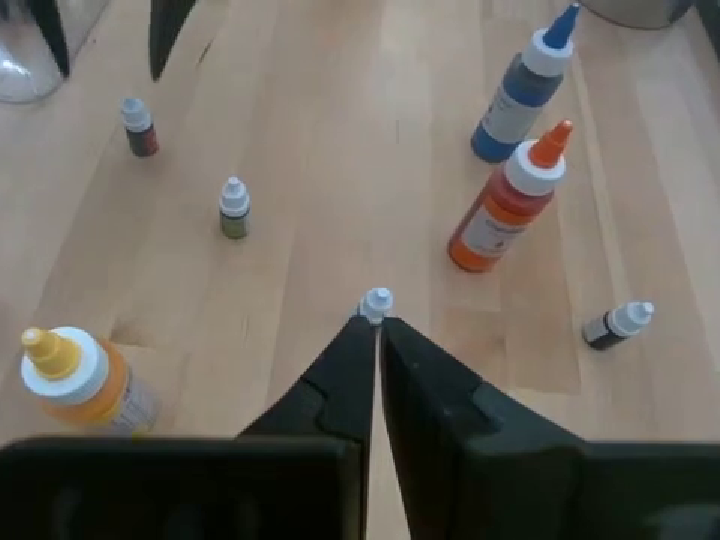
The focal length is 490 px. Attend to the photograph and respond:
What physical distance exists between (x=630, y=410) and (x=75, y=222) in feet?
1.19

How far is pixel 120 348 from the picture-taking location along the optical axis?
26.7 centimetres

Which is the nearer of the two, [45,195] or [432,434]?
[432,434]

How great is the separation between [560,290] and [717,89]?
0.998 feet

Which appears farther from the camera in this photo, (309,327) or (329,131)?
(329,131)

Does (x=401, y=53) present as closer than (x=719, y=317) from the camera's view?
No

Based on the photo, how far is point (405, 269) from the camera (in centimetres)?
32.5

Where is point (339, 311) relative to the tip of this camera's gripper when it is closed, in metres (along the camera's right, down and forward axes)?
(-0.015, 0.007, 0.193)

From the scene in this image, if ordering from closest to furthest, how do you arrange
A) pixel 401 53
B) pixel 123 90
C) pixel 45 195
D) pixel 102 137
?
pixel 45 195
pixel 102 137
pixel 123 90
pixel 401 53

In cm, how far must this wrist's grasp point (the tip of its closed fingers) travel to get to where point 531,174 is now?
18.1

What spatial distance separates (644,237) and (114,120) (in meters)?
0.40

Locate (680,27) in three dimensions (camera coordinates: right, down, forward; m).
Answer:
(0.327, -0.248, 0.521)

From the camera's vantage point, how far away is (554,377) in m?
0.31

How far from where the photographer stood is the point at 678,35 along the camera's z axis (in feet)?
1.68

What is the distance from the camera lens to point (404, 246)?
13.14 inches

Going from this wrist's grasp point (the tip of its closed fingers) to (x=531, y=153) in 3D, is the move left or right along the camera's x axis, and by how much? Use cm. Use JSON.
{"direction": "right", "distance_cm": 8.5}

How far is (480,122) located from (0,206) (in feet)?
1.11

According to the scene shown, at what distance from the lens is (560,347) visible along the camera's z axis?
31.8 centimetres

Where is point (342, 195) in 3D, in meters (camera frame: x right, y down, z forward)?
(-0.013, -0.053, 0.346)

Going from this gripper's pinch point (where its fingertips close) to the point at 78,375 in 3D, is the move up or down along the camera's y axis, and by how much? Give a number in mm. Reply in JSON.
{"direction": "down", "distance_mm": 20}

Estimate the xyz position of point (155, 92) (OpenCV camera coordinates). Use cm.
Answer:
(-15.7, -13.7, 36.2)

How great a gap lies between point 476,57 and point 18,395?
1.421ft

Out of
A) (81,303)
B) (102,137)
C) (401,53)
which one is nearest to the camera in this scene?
(81,303)

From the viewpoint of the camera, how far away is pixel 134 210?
1.017 feet

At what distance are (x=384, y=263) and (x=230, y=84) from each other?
7.60 inches

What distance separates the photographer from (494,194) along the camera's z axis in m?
0.28

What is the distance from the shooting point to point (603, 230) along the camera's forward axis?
1.218 ft
